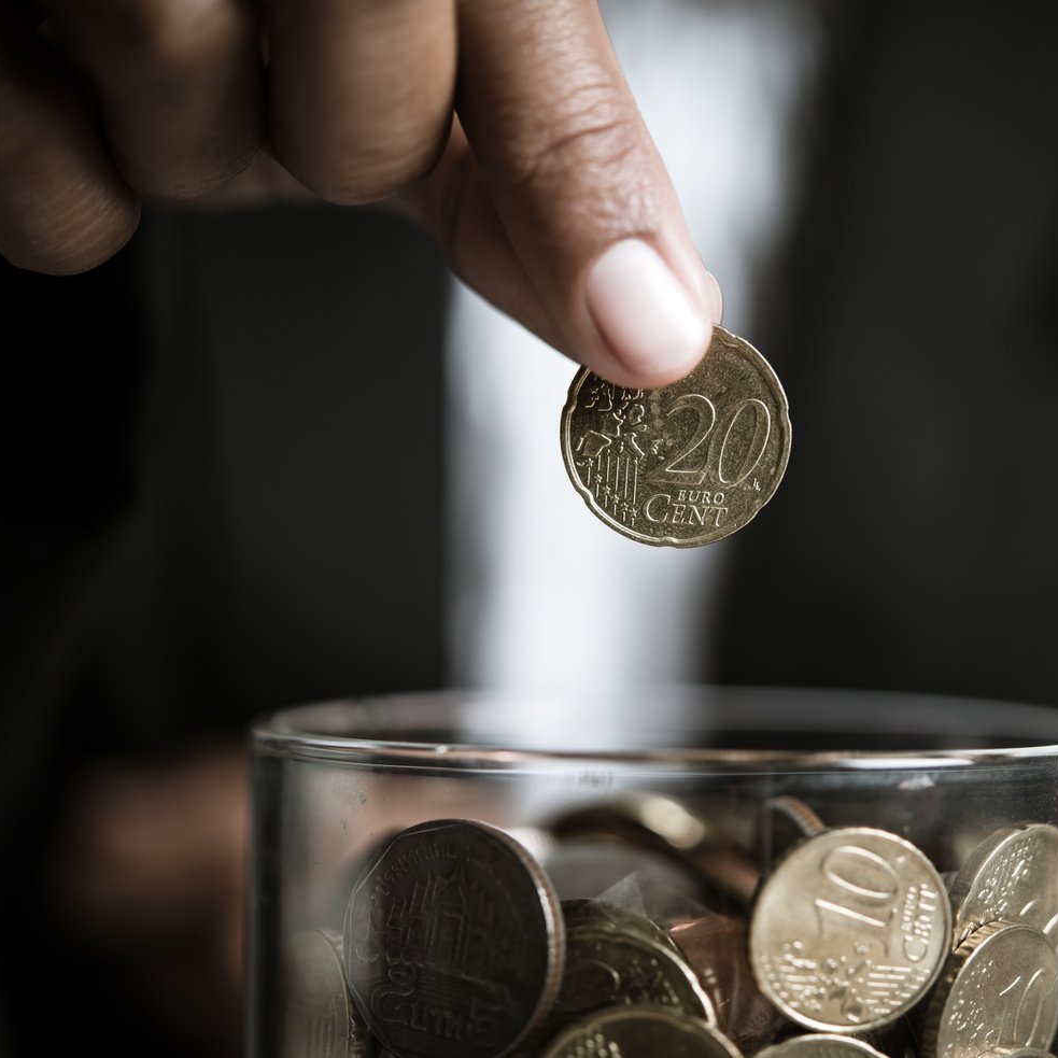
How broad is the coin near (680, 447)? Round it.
2 centimeters
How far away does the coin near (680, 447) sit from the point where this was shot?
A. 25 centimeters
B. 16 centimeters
B.
